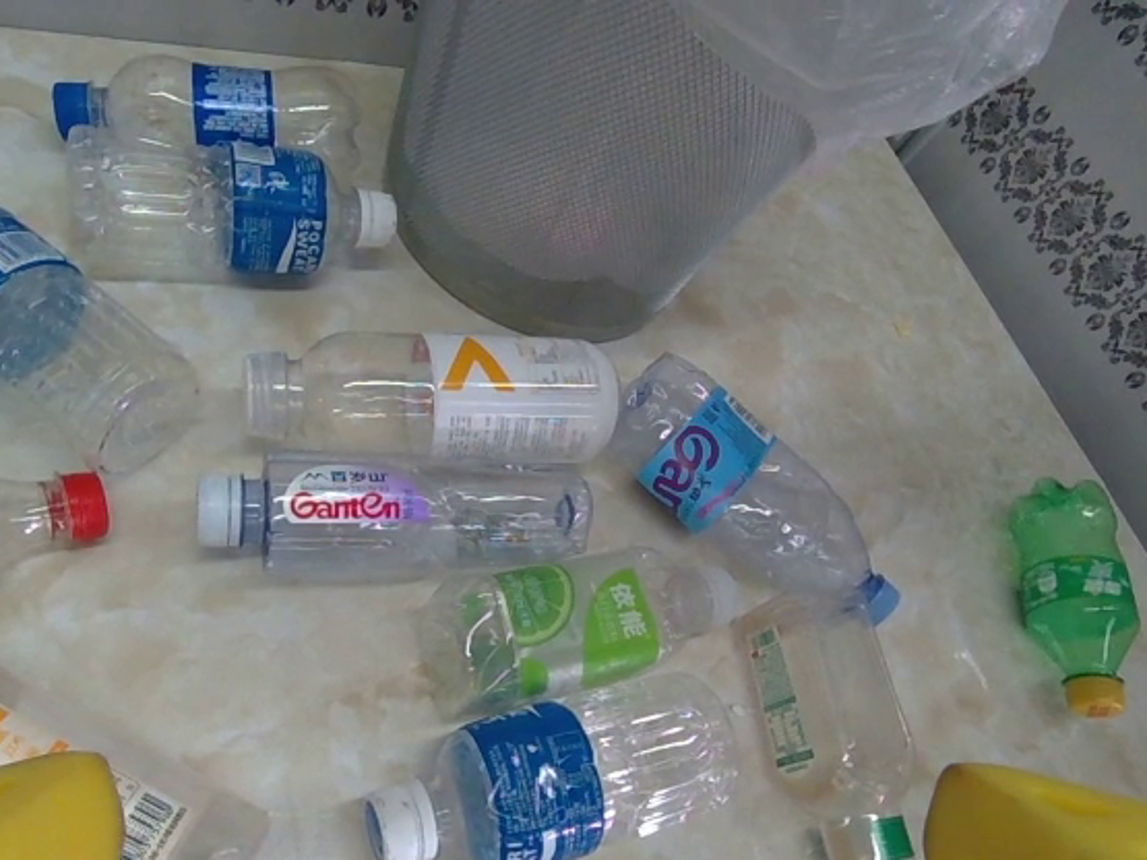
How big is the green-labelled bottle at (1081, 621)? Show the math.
Physical size ≈ 16.6 cm
Edges: (1050, 479), (1102, 715)
Size in the image = √((1102 − 1050)² + (715 − 479)²) = 242 px
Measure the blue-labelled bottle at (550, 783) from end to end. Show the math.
Physical size ≈ 16.2 cm
Edges: (367, 834), (730, 734)
Size in the image = √((730 − 367)² + (834 − 734)²) = 377 px
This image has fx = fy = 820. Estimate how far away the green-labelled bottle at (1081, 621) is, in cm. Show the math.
Distance from the camera = focal length × physical size / size in the image = 820 × 16.6 / 242 = 56.2 cm
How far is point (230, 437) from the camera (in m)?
0.404
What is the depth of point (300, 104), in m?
0.451
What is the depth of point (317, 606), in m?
0.382
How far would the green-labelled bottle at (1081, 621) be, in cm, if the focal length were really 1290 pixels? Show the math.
Distance from the camera = focal length × physical size / size in the image = 1290 × 16.6 / 242 = 88.5 cm
